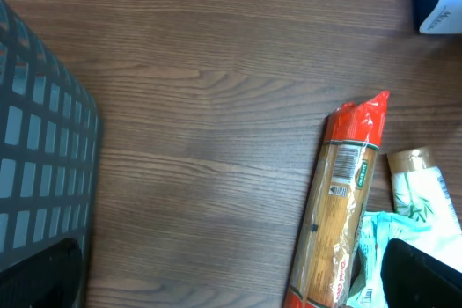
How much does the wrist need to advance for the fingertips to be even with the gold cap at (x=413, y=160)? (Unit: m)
0.230
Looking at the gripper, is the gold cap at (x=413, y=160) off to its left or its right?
right
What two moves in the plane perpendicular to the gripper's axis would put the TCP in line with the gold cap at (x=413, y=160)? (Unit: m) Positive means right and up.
0.222, -0.083
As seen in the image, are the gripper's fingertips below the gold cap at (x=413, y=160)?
yes
